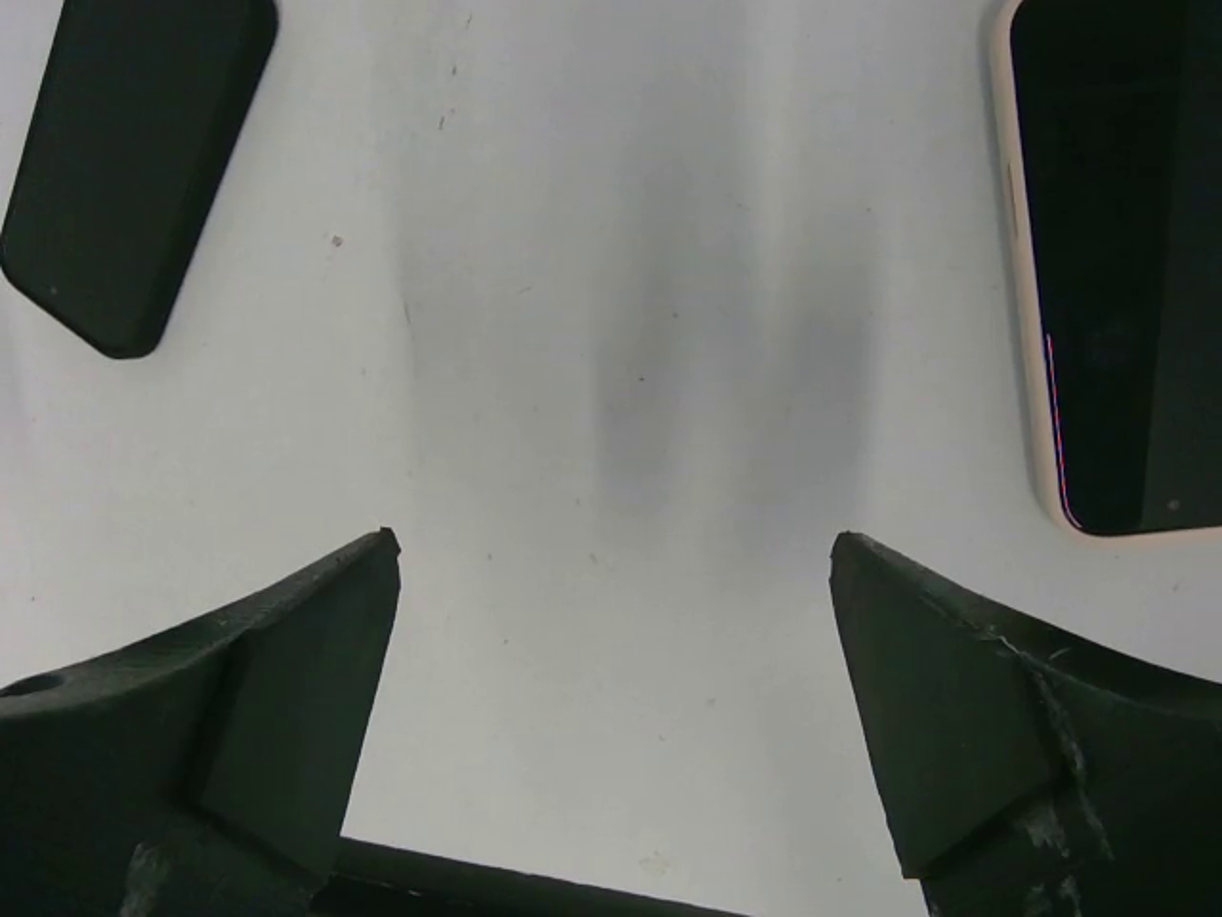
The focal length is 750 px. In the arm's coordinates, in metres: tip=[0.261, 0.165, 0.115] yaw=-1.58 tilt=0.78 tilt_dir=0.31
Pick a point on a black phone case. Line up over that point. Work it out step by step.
Black phone case: pixel (149, 81)
Spot straight below the gripper: (709, 470)
Error right in the picture ≈ -0.199 m
Error up in the picture ≈ 0.135 m
Picture right, in the arm's axes = (cos(yaw), sin(yaw)) = (cos(-1.58), sin(-1.58)) = (-0.009, -1.000)
Picture up, in the arm's axes = (-sin(yaw), cos(yaw)) = (1.000, -0.009)
Move = error right × picture right + error up × picture up = -0.199 × (-0.009, -1.000) + 0.135 × (1.000, -0.009) = (0.137, 0.198) m
Goal = tip + move = (0.261, 0.165) + (0.137, 0.198) = (0.398, 0.363) m
Length of the move = √(0.137² + 0.198²) = 0.241 m
Lined up before the move (within 0.02 m)? 0.241 ≥ 0.02, so no
